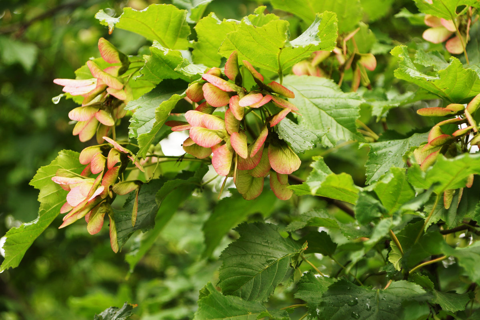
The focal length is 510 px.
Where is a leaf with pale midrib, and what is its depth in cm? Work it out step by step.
Pixel: (256, 262)
Edges: (227, 293), (280, 236)
Apparent size = √((280 - 227)² + (293 - 236)²) = 78 px
Actual size ≈ 5.2 cm
Distance from the camera = focal length × actual size / apparent size = 510 × 5.2 / 78 = 34.0 cm
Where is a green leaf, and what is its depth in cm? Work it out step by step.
Pixel: (280, 43)
Edges: (218, 51), (336, 35)
Apparent size = √((336 - 218)² + (51 - 35)²) = 119 px
Actual size ≈ 6.8 cm
Distance from the camera = focal length × actual size / apparent size = 510 × 6.8 / 119 = 29.1 cm
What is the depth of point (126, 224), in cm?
34.4
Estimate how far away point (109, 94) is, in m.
0.337
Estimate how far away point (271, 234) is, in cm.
35.7
